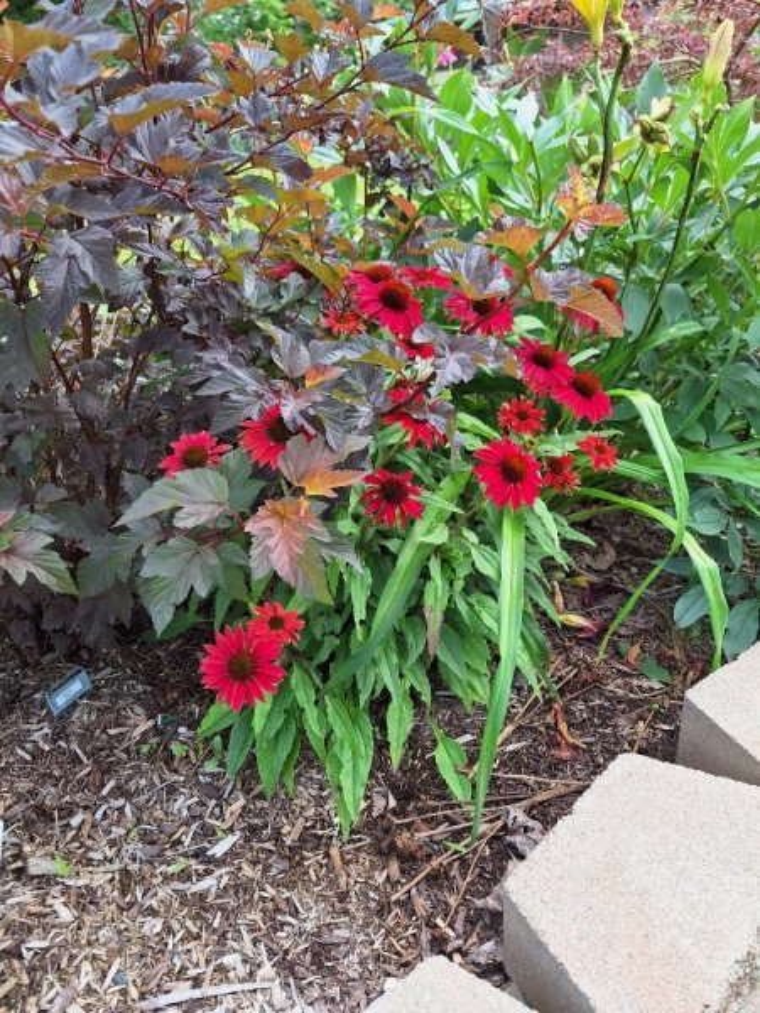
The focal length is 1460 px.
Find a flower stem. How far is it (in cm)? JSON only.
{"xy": [612, 115], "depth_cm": 155.7}
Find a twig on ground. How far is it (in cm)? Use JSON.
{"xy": [201, 995], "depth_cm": 134.1}
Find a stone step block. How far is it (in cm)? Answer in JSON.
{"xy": [443, 993], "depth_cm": 124.7}
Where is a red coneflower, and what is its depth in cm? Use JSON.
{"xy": [242, 666], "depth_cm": 132.6}
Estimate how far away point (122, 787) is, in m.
1.495
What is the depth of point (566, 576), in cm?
178.9
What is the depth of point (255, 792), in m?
1.507
